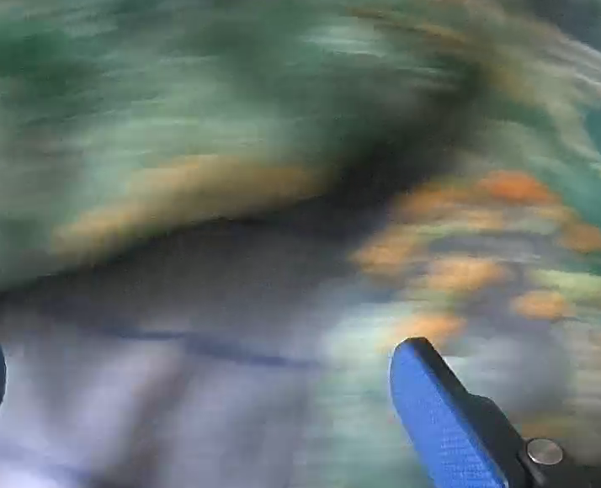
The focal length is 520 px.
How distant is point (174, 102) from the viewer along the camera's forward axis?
0.18 meters

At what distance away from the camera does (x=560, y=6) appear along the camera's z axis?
0.30 metres

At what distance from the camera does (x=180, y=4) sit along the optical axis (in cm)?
19.7

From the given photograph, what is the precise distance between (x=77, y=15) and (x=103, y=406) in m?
0.15

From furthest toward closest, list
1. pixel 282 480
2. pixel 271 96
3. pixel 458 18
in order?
pixel 458 18, pixel 271 96, pixel 282 480

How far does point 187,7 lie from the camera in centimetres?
19.7

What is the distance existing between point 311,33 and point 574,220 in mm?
146

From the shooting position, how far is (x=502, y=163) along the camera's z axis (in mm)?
219

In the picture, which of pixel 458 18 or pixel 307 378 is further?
pixel 458 18

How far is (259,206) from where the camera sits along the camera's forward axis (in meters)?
0.19

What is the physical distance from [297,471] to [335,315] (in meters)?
0.06

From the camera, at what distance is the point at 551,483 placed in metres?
0.07

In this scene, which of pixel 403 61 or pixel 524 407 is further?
pixel 403 61

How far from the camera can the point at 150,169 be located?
6.68 inches

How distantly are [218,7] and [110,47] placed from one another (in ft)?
0.17

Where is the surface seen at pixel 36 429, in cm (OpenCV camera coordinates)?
(-8.3, 6.4, 14.7)

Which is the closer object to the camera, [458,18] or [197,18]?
[197,18]

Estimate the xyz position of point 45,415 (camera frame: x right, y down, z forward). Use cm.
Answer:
(-8.1, 5.9, 15.0)

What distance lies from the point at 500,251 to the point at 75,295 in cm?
16.3

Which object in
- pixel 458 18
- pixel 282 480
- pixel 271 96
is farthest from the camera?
pixel 458 18

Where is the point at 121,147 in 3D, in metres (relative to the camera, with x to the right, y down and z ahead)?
(-0.061, -0.033, 0.167)

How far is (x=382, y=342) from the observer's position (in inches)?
6.89

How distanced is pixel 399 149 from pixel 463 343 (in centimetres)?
8.4
